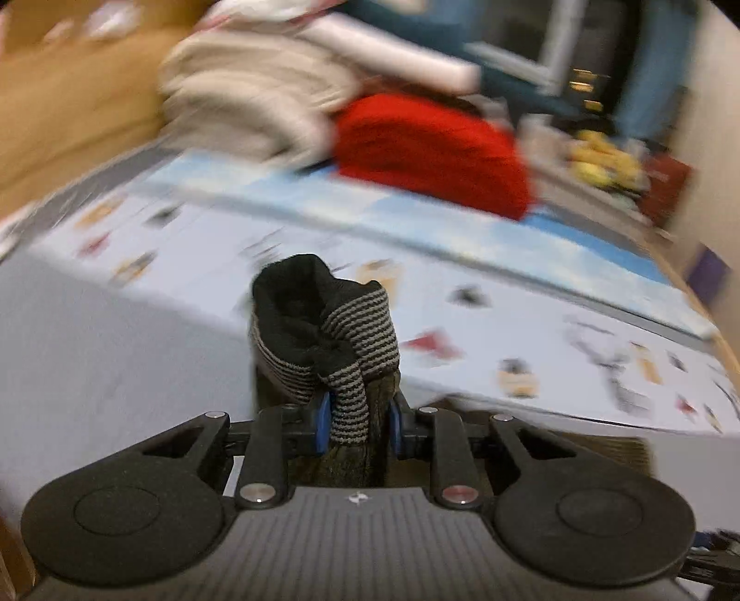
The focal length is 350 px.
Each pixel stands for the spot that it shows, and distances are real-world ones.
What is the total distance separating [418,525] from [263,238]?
60.3 centimetres

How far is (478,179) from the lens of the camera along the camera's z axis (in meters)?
0.814

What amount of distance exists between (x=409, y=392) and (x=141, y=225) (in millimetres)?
573

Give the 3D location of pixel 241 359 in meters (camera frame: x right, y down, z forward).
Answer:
(-0.147, 0.060, 0.397)

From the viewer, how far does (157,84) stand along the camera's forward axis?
764mm

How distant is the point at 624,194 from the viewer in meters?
1.212

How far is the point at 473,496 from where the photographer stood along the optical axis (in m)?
0.059

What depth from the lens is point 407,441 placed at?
0.098 meters

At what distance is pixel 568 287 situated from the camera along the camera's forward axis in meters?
0.697

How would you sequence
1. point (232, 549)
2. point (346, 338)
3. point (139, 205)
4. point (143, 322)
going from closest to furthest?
point (232, 549) < point (346, 338) < point (143, 322) < point (139, 205)

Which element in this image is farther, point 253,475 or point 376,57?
point 376,57

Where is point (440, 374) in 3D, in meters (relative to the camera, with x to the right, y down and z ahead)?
(0.103, 0.086, 0.444)

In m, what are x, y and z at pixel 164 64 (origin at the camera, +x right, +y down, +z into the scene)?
(-0.617, -0.761, 0.733)

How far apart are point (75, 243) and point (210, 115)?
0.554 meters

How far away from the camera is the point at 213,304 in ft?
1.486

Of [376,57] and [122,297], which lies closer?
[122,297]

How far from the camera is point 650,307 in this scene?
743mm

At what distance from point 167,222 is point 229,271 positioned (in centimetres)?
21.4

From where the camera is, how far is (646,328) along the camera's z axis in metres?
0.656

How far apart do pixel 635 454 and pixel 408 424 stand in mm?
446

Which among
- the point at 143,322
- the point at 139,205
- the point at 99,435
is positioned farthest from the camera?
the point at 139,205

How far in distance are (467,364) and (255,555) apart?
0.458 metres

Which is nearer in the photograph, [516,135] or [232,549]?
[232,549]
